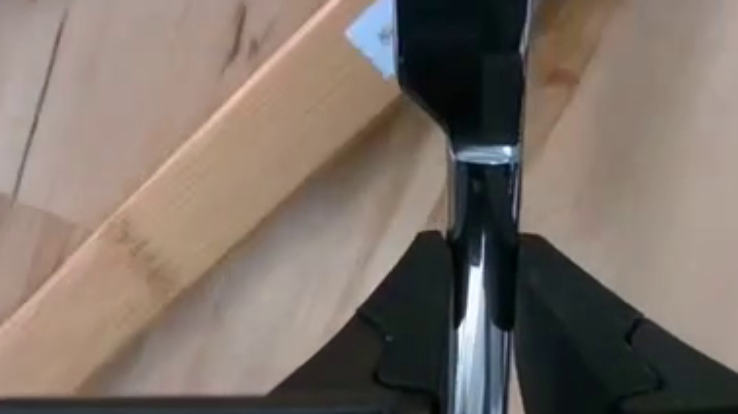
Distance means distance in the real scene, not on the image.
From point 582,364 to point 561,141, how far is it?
0.274ft

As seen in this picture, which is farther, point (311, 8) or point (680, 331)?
point (680, 331)

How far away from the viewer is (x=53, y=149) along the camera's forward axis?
0.450 feet

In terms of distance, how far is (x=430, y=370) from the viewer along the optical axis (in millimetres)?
63

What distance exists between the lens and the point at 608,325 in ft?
0.232

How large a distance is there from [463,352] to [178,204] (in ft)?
0.242

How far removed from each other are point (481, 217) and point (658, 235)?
0.075 meters

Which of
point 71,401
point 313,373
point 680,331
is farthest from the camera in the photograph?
point 680,331

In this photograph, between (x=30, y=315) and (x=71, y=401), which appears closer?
(x=71, y=401)

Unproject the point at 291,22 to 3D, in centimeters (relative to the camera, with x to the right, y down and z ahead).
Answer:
(-1.6, -3.8, 12.8)

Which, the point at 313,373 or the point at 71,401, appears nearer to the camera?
the point at 71,401

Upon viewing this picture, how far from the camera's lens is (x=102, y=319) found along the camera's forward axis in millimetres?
147

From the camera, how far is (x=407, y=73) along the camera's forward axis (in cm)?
8.7

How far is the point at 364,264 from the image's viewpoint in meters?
0.147

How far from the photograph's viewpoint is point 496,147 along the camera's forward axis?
0.089m

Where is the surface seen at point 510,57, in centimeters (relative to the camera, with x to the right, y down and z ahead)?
(1.9, -2.0, 8.3)

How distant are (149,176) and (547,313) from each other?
95 millimetres

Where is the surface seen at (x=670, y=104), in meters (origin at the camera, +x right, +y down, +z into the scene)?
(0.068, -0.023, 0.136)

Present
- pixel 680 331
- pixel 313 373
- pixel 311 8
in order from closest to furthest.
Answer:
pixel 313 373
pixel 311 8
pixel 680 331

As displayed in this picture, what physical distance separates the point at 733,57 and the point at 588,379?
0.105m

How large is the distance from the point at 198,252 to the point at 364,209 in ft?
0.123

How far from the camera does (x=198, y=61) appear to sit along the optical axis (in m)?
0.131

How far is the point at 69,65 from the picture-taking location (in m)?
0.132
